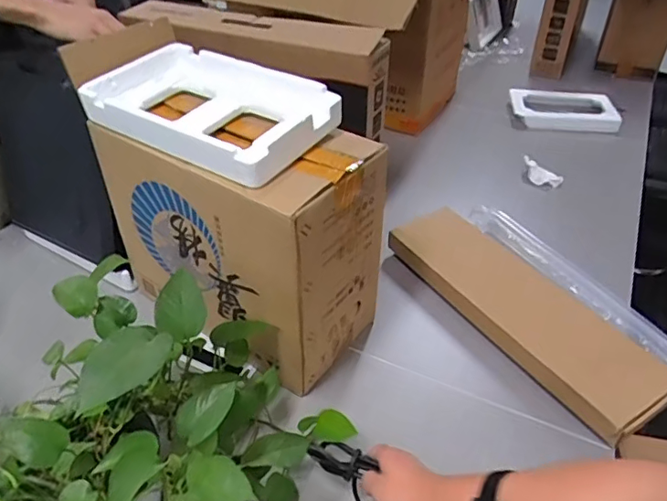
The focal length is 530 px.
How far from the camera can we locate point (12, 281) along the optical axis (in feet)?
3.35

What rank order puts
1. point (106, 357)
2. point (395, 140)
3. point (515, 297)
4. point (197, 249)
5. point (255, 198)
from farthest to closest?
point (395, 140) > point (515, 297) > point (197, 249) > point (255, 198) > point (106, 357)

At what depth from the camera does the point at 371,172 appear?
71.1cm

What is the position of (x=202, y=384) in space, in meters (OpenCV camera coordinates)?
(-0.167, 0.170, 0.677)

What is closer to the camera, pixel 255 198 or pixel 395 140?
pixel 255 198

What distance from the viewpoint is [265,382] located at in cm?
72.5

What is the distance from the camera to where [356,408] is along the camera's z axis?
2.686ft

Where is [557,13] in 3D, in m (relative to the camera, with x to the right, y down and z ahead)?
(0.664, -0.701, 1.576)

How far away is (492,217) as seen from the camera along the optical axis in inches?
44.43

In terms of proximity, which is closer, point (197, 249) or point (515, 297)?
point (197, 249)

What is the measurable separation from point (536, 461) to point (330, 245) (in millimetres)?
428

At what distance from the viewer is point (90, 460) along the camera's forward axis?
0.53 meters

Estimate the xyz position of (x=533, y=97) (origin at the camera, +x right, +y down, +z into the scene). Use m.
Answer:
(0.568, -0.435, 1.516)

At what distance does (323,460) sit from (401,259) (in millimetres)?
460

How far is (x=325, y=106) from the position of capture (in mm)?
697

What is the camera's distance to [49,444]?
456 mm

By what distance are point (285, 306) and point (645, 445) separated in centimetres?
85.6

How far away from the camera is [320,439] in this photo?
68.4cm

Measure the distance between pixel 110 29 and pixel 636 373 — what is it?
0.93m

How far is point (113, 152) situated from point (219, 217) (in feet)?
0.69

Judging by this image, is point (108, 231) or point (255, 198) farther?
point (108, 231)

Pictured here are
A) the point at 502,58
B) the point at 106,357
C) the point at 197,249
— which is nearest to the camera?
the point at 106,357

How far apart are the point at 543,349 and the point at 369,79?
53.5cm
